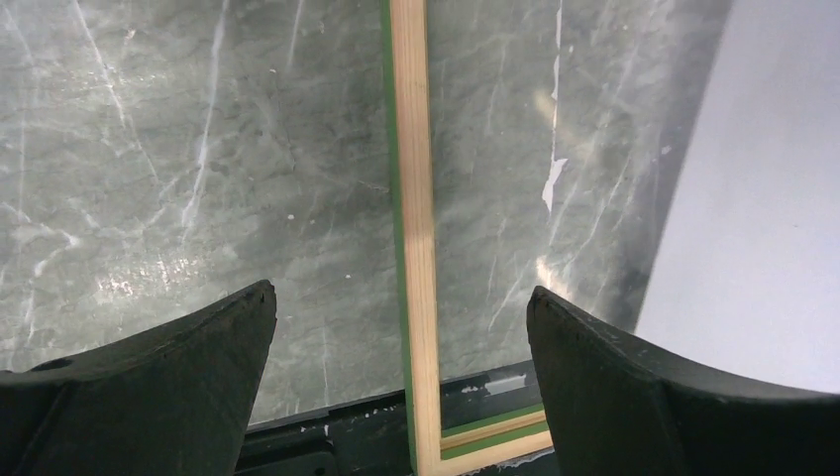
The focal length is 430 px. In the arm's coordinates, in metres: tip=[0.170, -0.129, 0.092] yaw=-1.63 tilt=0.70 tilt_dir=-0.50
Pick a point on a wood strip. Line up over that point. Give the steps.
Wood strip: at (415, 217)
Where the gripper would land: (355, 233)
Offset right in the image ≈ 0.026 m
Offset up in the image ≈ 0.012 m
Image right, in the arm's axes = (cos(yaw), sin(yaw)) = (cos(-1.63), sin(-1.63)) = (-0.059, -0.998)
Image up, in the arm's axes = (-sin(yaw), cos(yaw)) = (0.998, -0.059)
Move = offset right × image right + offset up × image up = 0.026 × (-0.059, -0.998) + 0.012 × (0.998, -0.059) = (0.010, -0.027) m
Goal = tip + move = (0.170, -0.129) + (0.010, -0.027) = (0.180, -0.156) m
Length of the move = √(0.010² + (-0.027)²) = 0.029 m
Lined up to begin with (within 0.02 m)? 0.029 ≥ 0.02, so no
